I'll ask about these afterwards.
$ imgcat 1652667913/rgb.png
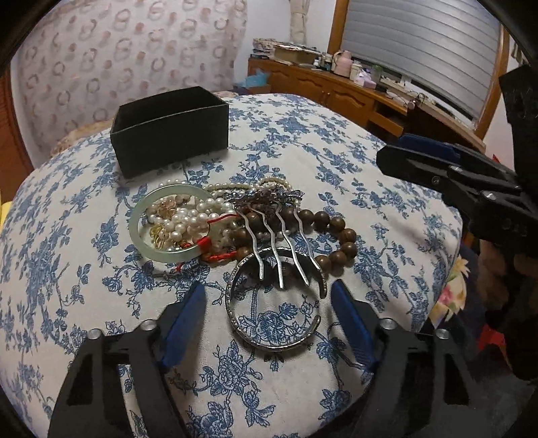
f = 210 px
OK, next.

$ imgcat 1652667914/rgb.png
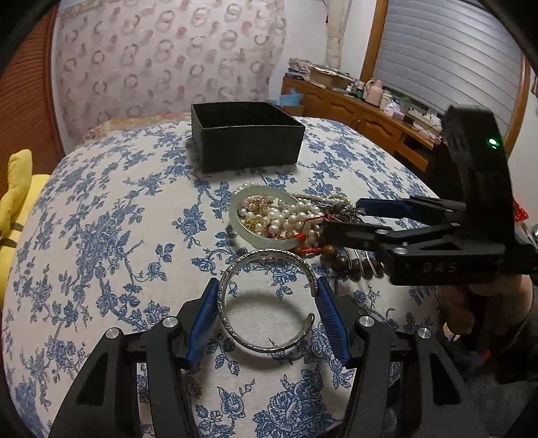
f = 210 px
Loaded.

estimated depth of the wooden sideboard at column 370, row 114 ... 120.3 centimetres
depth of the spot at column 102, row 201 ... 17.7 centimetres
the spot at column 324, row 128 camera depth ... 42.7 centimetres
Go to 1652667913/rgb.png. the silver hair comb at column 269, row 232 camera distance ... 14.5 centimetres
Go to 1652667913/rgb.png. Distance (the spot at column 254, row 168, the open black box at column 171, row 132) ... 9.7 centimetres
